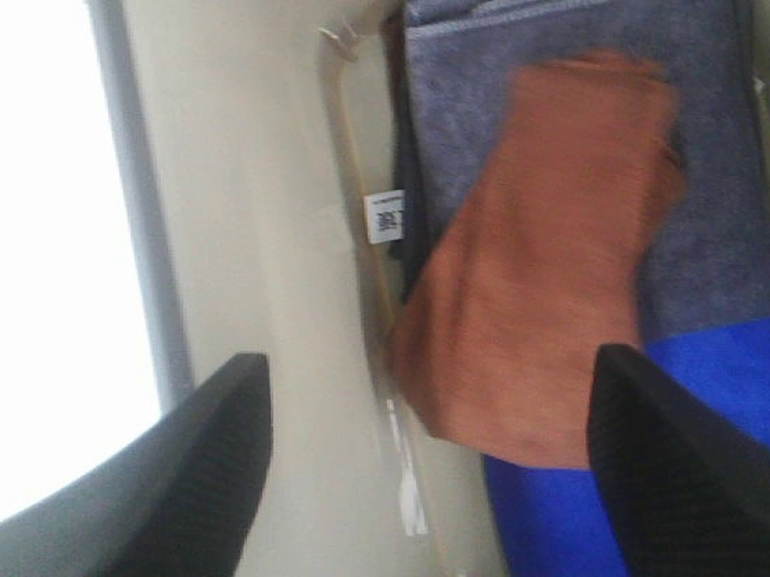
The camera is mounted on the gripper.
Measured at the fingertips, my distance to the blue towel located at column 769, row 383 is 22.8 cm.
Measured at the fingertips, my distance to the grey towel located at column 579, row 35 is 25.0 cm.
